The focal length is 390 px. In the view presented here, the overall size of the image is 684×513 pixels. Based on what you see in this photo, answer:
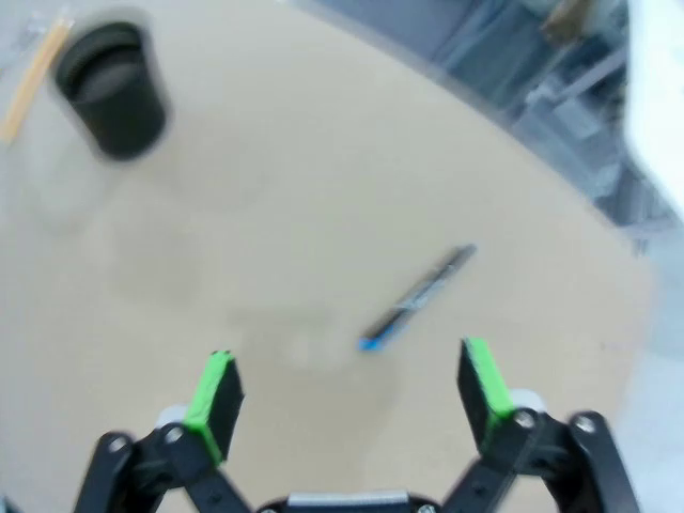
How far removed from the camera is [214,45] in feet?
1.27

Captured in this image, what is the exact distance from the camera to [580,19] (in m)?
1.30

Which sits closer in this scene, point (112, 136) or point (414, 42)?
point (112, 136)

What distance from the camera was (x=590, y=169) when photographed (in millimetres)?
1369

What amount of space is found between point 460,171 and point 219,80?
0.876 feet

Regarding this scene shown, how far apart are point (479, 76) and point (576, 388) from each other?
60.12 inches

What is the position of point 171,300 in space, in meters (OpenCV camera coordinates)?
(-0.141, 0.028, 0.313)

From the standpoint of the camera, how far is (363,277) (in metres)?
0.33

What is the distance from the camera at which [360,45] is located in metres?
0.39

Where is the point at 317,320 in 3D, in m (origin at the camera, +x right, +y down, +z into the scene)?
(-0.015, 0.042, 0.314)

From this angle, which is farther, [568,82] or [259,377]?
[568,82]

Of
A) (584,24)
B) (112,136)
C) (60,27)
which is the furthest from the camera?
(584,24)

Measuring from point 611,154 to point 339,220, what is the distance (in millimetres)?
1694

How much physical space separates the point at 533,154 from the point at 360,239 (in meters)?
0.21

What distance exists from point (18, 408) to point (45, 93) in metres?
0.39

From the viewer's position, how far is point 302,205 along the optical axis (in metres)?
0.34

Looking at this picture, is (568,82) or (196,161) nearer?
(196,161)

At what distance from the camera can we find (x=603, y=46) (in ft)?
4.48

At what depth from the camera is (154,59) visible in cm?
38.0

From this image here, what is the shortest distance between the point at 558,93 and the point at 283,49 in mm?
1614

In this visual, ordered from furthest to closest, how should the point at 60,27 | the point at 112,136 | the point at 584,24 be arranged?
the point at 584,24
the point at 60,27
the point at 112,136

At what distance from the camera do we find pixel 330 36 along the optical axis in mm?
394

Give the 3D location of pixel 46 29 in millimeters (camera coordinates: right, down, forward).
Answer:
(-458, -378, 401)
